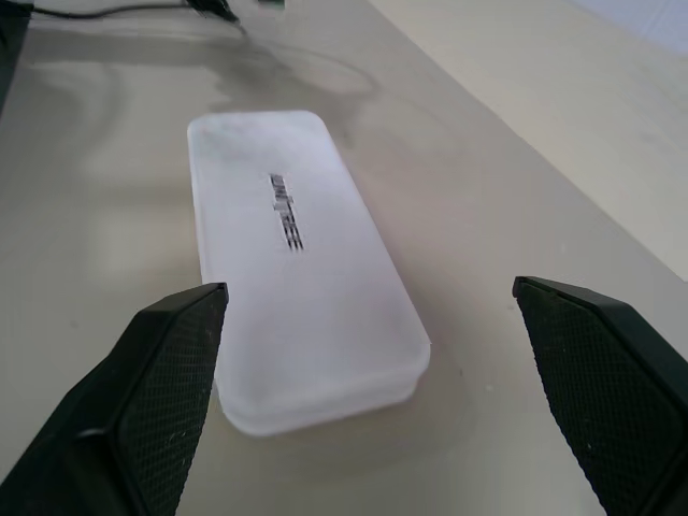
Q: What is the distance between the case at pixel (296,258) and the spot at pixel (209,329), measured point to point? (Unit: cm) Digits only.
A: 10.3
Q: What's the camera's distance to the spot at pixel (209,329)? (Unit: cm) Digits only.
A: 8.9
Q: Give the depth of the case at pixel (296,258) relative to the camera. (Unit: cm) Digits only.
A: 19.1
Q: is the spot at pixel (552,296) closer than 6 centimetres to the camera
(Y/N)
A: N.
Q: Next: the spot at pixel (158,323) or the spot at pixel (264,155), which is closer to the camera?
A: spot at pixel (158,323)
